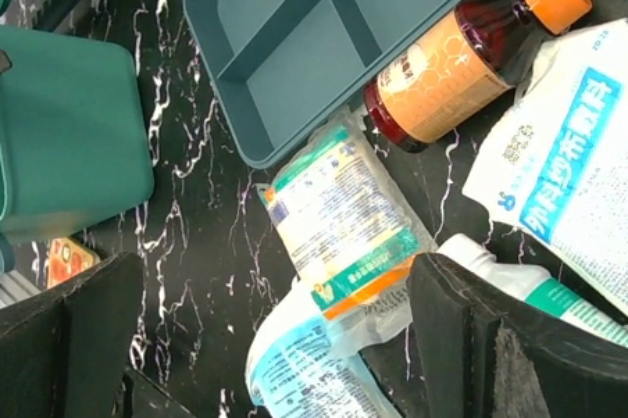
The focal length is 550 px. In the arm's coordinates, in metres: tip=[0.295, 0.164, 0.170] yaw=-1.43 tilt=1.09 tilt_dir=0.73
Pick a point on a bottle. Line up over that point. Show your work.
Bottle: at (478, 52)
Where the gripper would land: (499, 227)
Gap right in the image ≈ 0.001 m
Gap up in the image ≈ 0.074 m
Image right, in the arm's axes = (cos(yaw), sin(yaw)) = (cos(-1.43), sin(-1.43)) = (0.140, -0.990)
Image up, in the arm's axes = (-sin(yaw), cos(yaw)) = (0.990, 0.140)
Move = gap right × image right + gap up × image up = 0.001 × (0.140, -0.990) + 0.074 × (0.990, 0.140) = (0.073, 0.009) m
New position = tip + move = (0.295, 0.164) + (0.073, 0.009) = (0.368, 0.173) m
Distance to move = √(0.073² + 0.009²) = 0.074 m
Lined up to begin with (within 0.02 m)? 0.074 ≥ 0.02, so no
